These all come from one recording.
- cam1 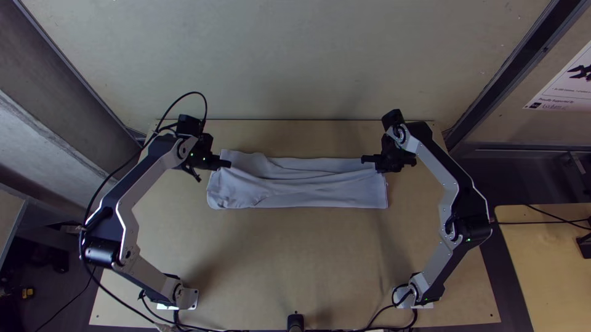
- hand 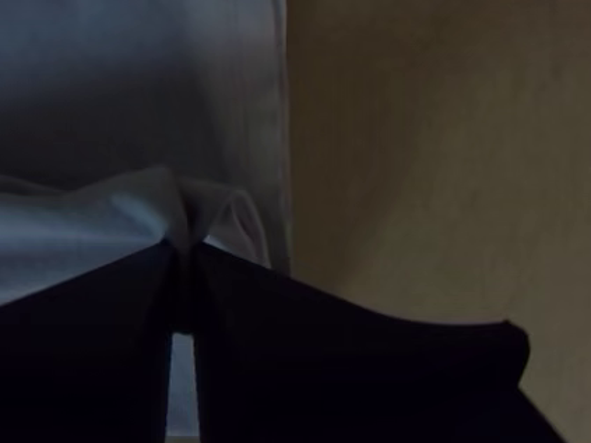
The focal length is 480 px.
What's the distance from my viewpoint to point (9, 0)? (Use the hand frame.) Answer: 13.6 centimeters.
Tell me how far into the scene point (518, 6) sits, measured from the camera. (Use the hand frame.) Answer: 18.9 centimeters.
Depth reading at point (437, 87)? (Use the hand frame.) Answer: 18.9 centimeters.
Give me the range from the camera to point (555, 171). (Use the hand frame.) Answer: 21.5 centimeters.
